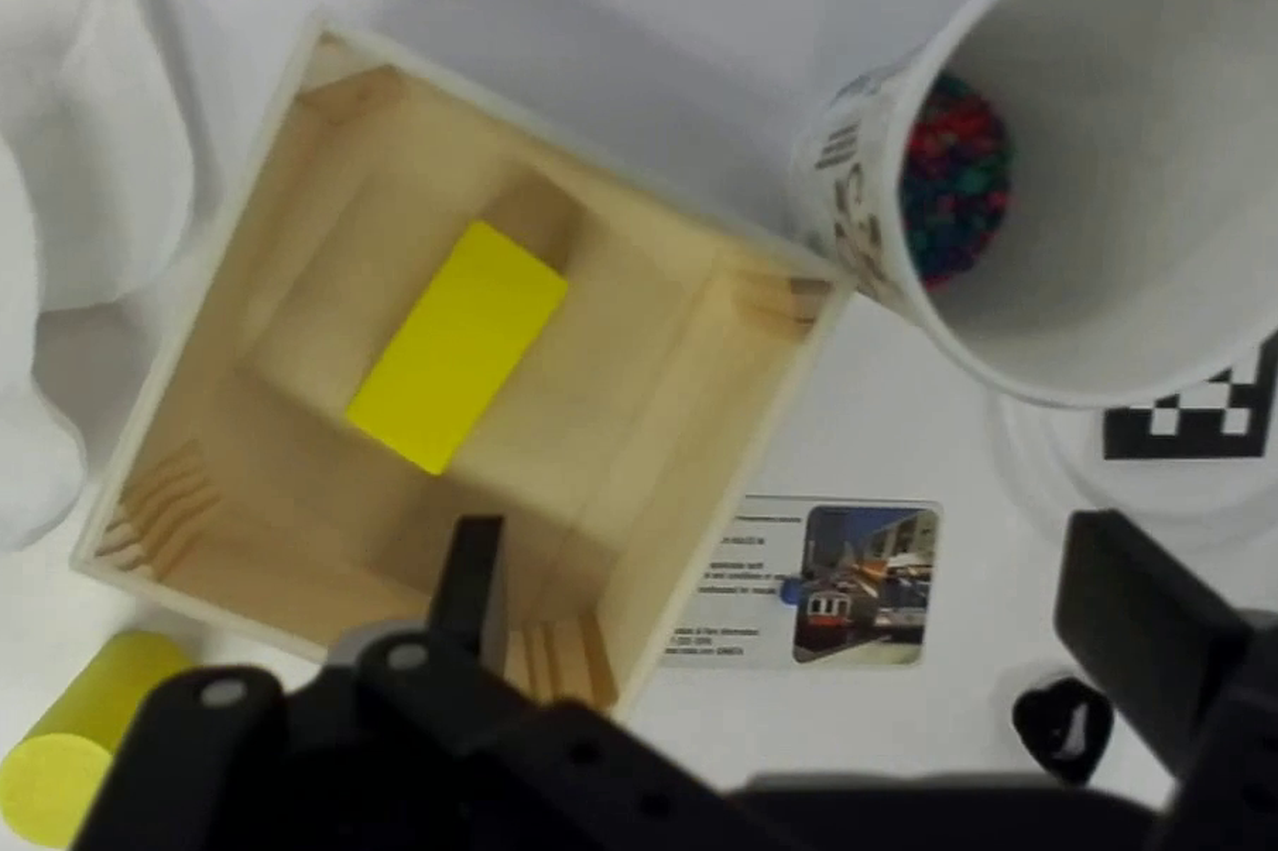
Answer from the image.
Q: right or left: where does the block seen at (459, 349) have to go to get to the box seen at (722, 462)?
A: right
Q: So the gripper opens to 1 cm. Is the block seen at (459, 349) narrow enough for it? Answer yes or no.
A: no
